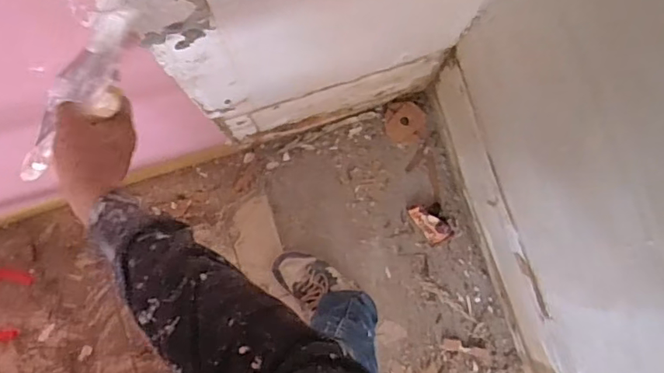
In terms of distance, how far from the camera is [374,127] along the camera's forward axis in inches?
55.53

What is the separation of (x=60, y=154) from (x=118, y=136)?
0.168 ft

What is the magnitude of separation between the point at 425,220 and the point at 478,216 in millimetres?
139

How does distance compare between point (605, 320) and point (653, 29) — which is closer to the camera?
point (653, 29)

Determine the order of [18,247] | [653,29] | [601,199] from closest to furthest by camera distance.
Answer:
[653,29] < [601,199] < [18,247]

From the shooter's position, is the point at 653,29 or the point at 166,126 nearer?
the point at 653,29

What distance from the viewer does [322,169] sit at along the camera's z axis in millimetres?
1405

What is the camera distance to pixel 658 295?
0.666 metres

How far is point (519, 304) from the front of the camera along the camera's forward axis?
121.9 centimetres

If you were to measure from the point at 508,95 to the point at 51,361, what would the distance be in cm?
122.7

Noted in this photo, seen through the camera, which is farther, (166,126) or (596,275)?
(166,126)

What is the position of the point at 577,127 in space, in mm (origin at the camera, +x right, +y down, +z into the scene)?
(382, -92, 845)

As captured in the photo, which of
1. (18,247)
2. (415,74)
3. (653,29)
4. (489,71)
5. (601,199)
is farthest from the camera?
(18,247)

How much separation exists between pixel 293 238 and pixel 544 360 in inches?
25.85

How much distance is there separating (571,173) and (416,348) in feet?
2.181

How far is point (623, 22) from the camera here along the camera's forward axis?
717mm

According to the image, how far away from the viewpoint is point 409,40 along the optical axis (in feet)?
3.250

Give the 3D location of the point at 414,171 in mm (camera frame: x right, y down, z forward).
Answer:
(213, -39, 1407)

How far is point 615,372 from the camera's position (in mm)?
866

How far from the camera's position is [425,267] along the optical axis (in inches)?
54.09

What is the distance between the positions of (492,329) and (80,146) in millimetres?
1139

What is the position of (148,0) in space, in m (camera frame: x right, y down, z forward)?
(-0.188, -0.191, 0.560)

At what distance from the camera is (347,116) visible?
140.0cm
